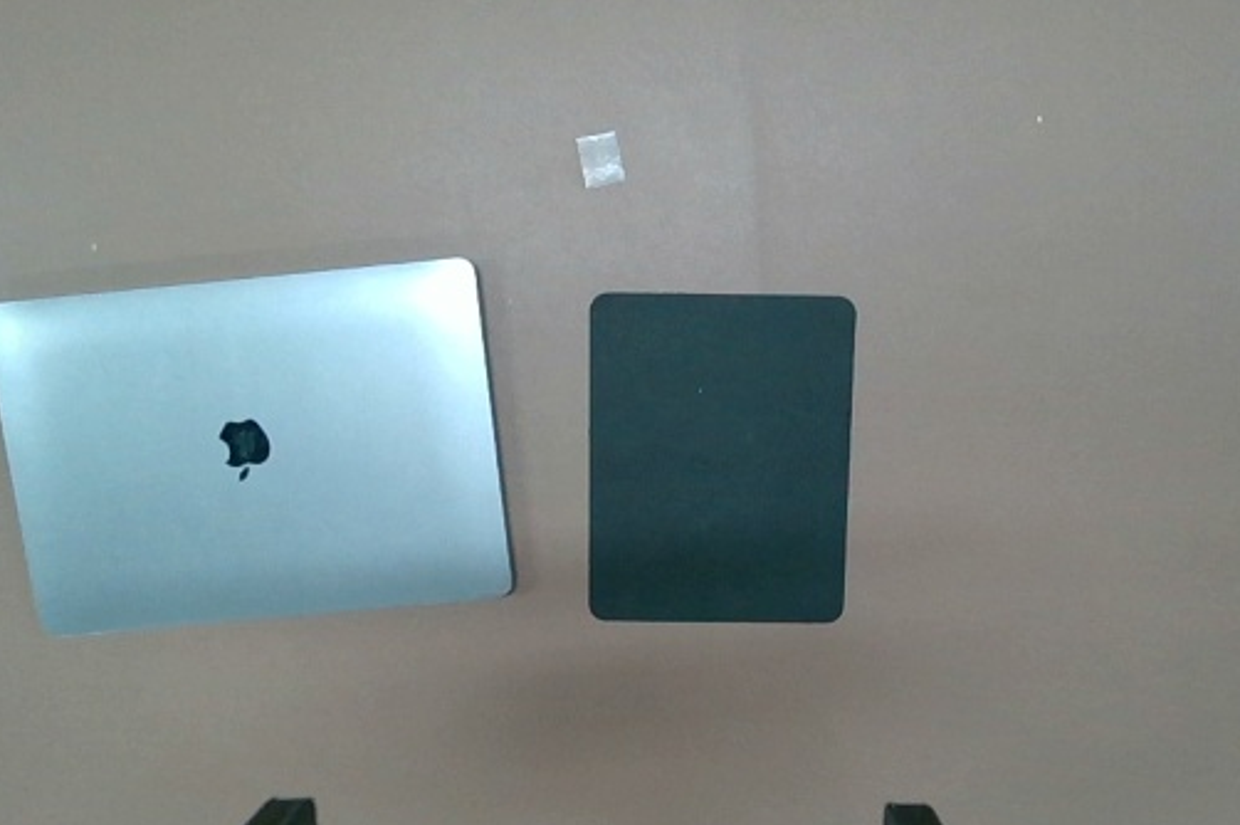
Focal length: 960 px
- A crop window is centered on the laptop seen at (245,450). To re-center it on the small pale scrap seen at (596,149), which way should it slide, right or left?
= right
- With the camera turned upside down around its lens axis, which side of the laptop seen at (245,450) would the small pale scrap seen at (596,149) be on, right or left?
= left
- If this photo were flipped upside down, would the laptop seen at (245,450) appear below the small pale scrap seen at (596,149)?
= no
